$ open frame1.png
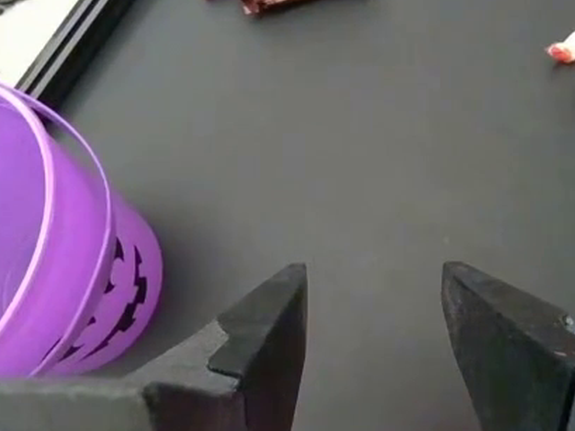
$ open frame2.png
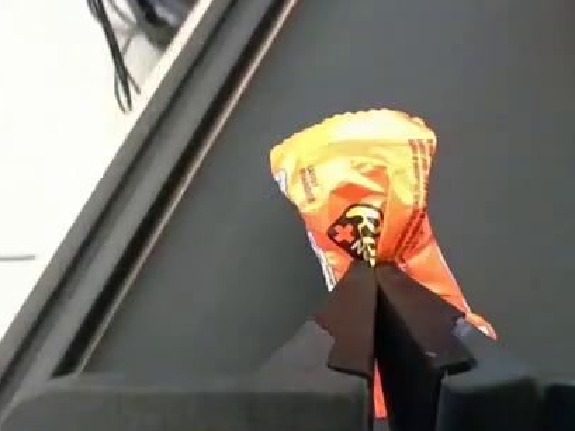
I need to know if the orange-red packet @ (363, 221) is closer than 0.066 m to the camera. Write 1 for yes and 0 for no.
0

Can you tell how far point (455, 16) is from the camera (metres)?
0.173 m.

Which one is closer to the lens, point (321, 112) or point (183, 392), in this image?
Point (183, 392).

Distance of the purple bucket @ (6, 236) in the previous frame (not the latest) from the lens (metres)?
0.288 m.

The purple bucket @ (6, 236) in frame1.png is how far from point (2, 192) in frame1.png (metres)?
0.030 m.

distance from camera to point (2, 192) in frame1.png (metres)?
0.273 m.

